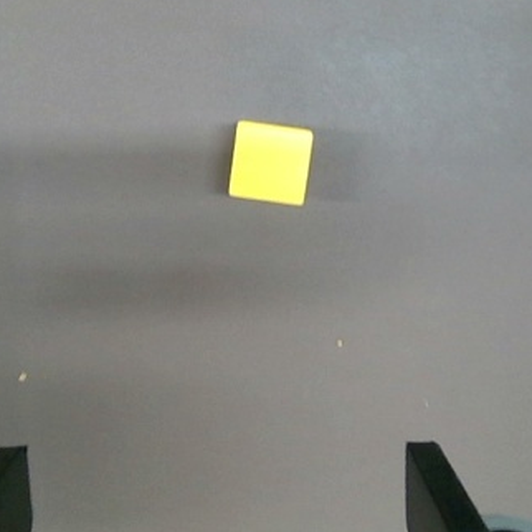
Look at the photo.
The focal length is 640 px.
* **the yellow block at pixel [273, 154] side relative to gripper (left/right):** right
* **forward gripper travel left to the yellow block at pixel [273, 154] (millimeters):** 267
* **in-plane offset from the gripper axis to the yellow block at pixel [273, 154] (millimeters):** right 22, up 74
